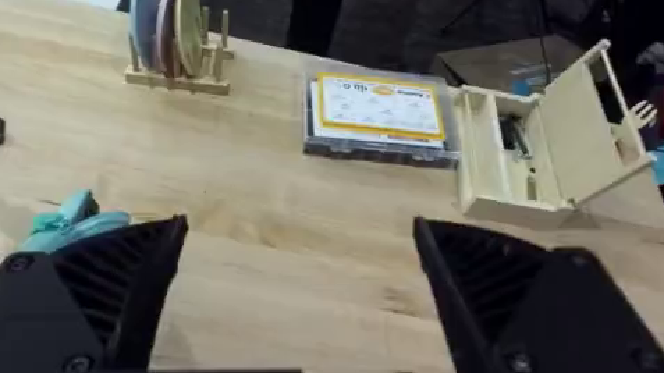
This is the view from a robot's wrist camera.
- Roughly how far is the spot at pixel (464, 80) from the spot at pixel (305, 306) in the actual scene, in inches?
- 65.0 in
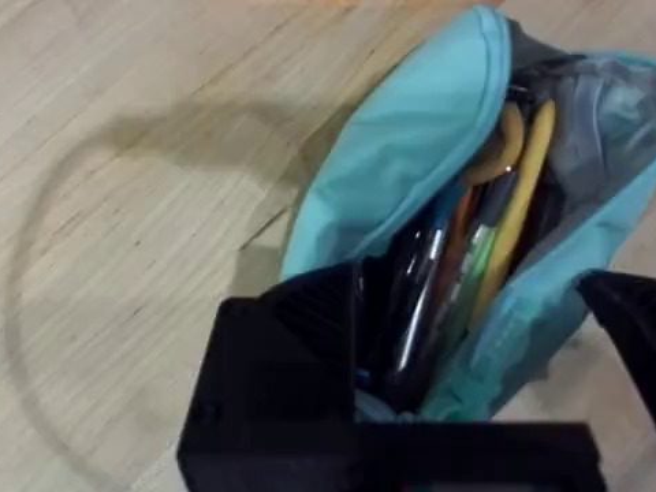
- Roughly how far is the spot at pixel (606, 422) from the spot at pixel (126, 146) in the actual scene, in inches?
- 11.2 in
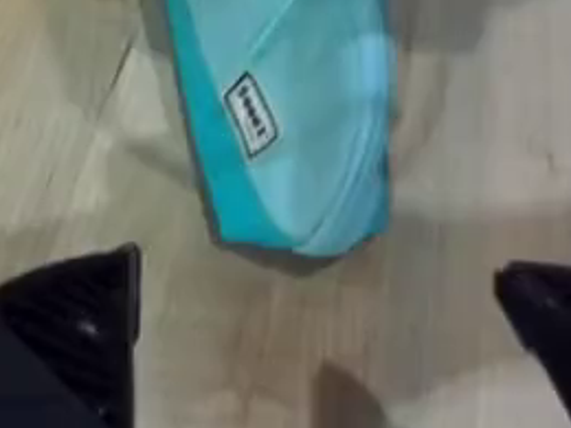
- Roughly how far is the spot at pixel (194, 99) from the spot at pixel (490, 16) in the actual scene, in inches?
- 7.1 in
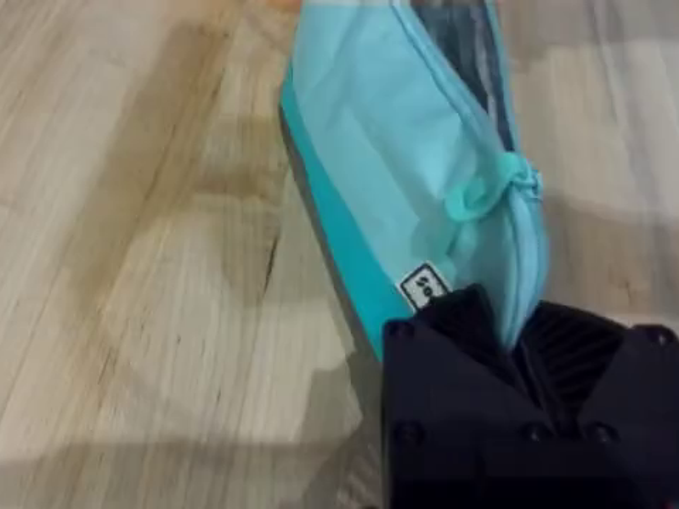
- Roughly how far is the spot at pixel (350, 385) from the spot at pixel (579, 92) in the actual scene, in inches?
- 10.9 in
